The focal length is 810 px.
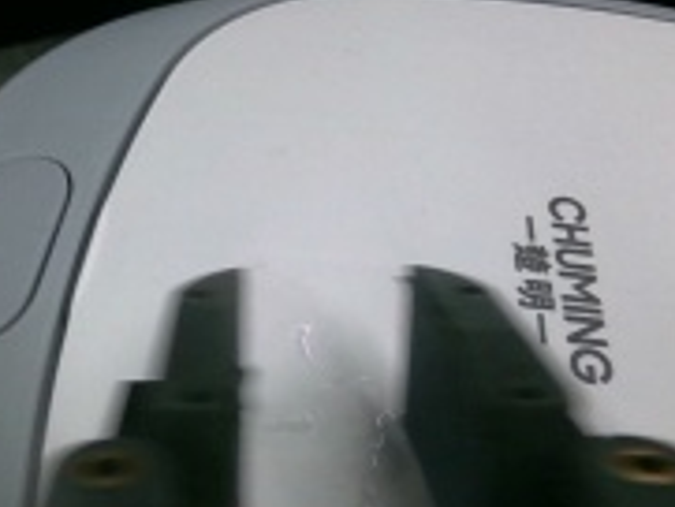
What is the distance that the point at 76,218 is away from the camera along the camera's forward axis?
135 millimetres

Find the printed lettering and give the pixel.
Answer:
[564, 288]

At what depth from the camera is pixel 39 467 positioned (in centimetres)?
10.7

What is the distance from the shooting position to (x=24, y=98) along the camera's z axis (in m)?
0.16

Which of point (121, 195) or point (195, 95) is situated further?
point (195, 95)

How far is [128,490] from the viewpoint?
2.47 inches

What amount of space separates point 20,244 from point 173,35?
0.209 feet

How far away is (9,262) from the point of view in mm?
128

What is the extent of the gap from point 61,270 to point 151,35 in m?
0.07

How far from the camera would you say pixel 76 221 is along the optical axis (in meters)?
0.13

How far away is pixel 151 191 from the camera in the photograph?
0.442ft

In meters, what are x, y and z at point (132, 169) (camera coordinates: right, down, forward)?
(-0.036, -0.015, 0.142)

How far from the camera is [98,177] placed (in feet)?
0.47

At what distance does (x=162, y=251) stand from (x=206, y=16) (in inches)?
3.02

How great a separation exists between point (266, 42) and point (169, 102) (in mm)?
28

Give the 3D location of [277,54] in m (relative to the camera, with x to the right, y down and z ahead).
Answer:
(-0.013, -0.041, 0.170)
